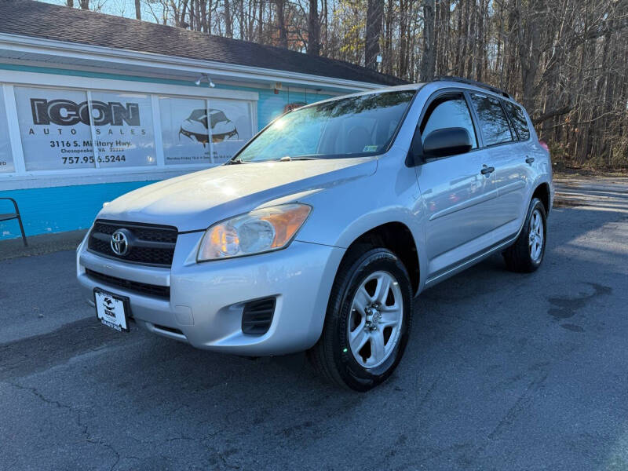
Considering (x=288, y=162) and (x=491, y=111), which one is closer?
(x=288, y=162)

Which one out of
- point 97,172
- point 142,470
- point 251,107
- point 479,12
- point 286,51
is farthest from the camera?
point 479,12

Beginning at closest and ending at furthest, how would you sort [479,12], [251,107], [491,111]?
[491,111] → [251,107] → [479,12]

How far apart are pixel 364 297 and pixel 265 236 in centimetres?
74

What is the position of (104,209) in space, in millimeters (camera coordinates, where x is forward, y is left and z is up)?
(2734, 1328, 162)

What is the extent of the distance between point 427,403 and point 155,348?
195cm

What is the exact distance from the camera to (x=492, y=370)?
107 inches

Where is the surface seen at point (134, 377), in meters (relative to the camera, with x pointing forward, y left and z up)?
(2.77, 1.15, -0.91)

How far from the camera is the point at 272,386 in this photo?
2.62 meters

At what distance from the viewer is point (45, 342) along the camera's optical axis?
336cm

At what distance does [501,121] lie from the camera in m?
4.17

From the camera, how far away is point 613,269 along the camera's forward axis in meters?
4.85

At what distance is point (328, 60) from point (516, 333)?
40.4 feet

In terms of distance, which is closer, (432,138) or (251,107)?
(432,138)

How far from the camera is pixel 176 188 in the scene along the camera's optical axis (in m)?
2.74

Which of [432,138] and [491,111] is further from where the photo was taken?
[491,111]

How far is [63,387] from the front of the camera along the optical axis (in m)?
2.68

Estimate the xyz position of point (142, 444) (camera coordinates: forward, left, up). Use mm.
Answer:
(2119, 844, -1029)

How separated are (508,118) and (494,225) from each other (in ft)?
4.27

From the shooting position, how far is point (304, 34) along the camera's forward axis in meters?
25.3

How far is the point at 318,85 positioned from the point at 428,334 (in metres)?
8.24

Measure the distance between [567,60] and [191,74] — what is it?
15.7 meters

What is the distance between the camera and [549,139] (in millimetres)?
23109
